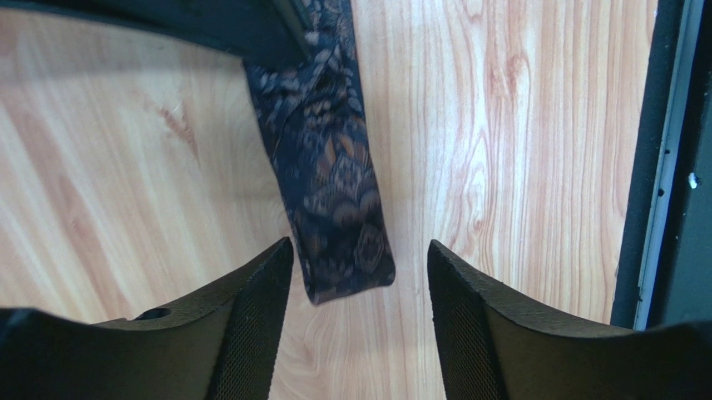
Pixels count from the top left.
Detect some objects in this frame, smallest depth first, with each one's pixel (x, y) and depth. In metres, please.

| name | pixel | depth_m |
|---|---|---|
| black fabric strip | [311, 117] | 0.137 |
| black metal frame | [663, 266] | 0.193 |

